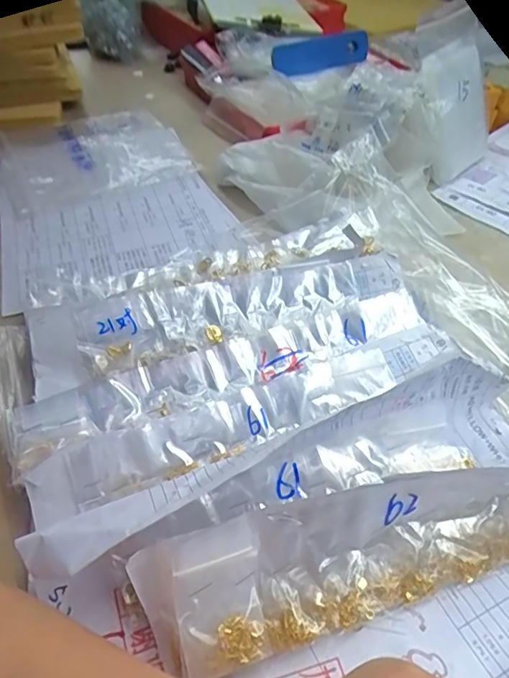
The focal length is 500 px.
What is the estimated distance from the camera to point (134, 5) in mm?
829

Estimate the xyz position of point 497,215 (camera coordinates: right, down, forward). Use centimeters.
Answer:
(25.0, -12.7, 51.3)

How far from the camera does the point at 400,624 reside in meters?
0.252

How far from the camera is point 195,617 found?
9.07 inches

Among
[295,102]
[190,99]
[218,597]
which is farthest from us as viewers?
[190,99]

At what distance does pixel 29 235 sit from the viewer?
19.09 inches

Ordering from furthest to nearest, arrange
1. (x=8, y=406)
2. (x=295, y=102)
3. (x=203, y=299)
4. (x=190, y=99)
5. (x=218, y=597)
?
(x=190, y=99) > (x=295, y=102) > (x=203, y=299) > (x=8, y=406) > (x=218, y=597)

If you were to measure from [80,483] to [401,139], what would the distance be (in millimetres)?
434

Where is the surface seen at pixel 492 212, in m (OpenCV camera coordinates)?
(0.246, -0.130, 0.516)

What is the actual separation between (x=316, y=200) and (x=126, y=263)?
0.601 feet

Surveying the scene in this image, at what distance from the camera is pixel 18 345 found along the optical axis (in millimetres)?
369

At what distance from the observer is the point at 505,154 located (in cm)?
59.3

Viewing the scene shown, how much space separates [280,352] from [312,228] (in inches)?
5.86

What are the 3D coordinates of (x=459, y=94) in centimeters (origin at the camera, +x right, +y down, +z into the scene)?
(21.1, -25.3, 51.6)

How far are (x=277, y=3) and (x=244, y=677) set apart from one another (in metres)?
0.870

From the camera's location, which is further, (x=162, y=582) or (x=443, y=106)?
(x=443, y=106)

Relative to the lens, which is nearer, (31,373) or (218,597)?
(218,597)

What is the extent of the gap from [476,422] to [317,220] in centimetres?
22.9

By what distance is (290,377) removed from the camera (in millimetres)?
330

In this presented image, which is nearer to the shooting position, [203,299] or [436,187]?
[203,299]

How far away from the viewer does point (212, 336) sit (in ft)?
1.211

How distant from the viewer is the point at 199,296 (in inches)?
15.37
